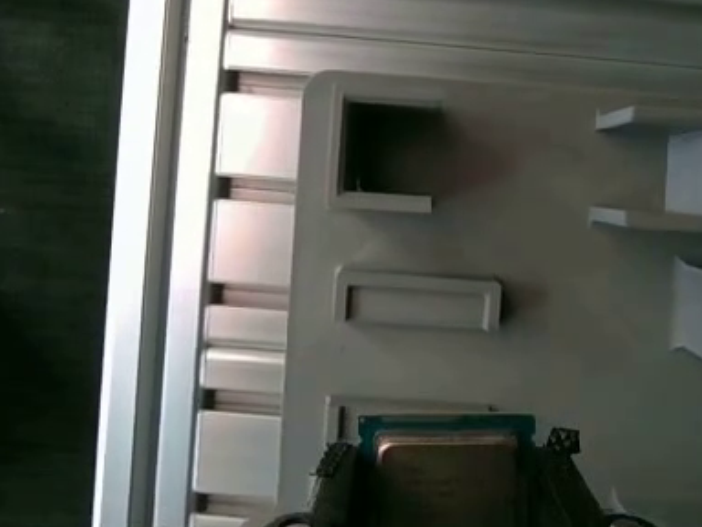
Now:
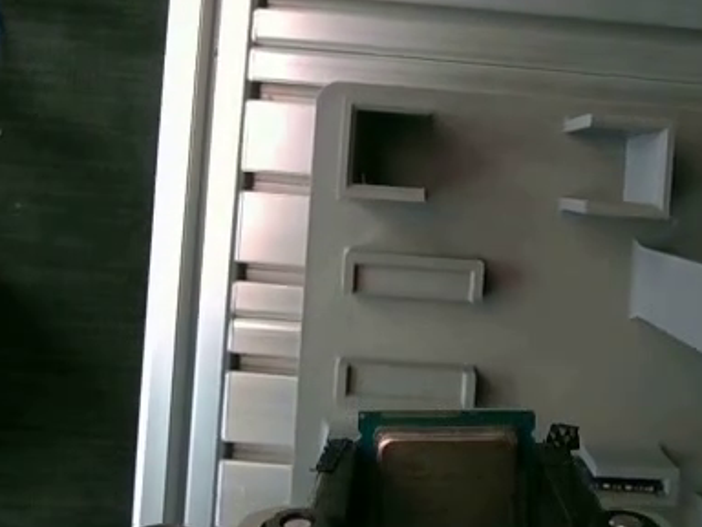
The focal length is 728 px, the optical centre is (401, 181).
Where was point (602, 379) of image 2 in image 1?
[639, 420]
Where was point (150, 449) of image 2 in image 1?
[109, 501]
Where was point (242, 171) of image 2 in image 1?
[216, 175]
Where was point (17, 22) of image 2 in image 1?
[2, 20]
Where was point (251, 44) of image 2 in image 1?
[227, 27]
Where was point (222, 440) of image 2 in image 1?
[193, 488]
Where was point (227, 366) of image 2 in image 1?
[199, 404]
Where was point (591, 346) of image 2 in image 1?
[626, 381]
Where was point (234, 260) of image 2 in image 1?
[207, 280]
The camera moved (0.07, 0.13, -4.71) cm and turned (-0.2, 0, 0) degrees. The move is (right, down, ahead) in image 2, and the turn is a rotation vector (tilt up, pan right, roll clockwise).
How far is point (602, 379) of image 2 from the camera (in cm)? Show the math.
In image 1: (639, 420)
Lens distortion: small
Corrected for the turn = (639, 420) rotated by (0.2, 0, 0) degrees = (639, 417)
Disparity in y = 417 − 379 = 38 px
Pixels from centre = 417 − 181 = 236 px
Depth = (focal length × move down − pixels from centre × move ahead) / disparity = (728 × 0.13 − 236 × (-4.71)) / 38 = (94.64 − (-1111.56)) / 38 = 1206.2 / 38 = 31.7 cm
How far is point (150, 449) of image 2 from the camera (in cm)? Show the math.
In image 1: (109, 501)
Lens distortion: small
Corrected for the turn = (109, 501) rotated by (0.2, 0, 0) degrees = (109, 498)
Disparity in y = 498 − 449 = 49 px
Pixels from centre = 498 − 181 = 317 px
Depth = (focal length × move down − pixels from centre × move ahead) / disparity = (728 × 0.13 − 317 × (-4.71)) / 49 = (94.64 − (-1493.07)) / 49 = 1587.71 / 49 = 32.4 cm
